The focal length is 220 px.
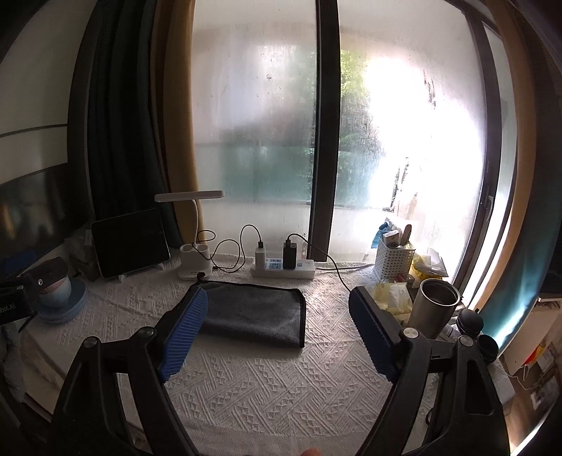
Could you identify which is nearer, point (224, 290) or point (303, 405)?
point (303, 405)

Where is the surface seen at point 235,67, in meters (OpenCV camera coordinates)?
(-0.148, -0.557, 0.562)

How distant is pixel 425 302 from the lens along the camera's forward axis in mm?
289

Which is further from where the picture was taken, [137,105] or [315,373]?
[137,105]

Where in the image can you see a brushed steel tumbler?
(433, 309)

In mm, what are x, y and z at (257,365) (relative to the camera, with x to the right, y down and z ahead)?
(-38, 245, 333)

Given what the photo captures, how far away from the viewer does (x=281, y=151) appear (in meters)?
0.687

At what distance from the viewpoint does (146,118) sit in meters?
0.490

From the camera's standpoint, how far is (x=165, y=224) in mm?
637

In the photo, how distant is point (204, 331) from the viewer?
0.393m

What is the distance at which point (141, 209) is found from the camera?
642mm

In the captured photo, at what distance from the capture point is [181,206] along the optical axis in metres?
0.628

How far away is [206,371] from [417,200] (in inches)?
33.32

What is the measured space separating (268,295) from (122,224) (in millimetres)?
493

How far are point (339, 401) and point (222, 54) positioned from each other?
38.74 inches

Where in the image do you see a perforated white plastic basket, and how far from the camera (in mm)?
[393,261], 549 mm

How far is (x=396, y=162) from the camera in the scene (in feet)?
2.102

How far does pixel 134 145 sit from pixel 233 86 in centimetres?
38.9

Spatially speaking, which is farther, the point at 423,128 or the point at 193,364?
the point at 423,128
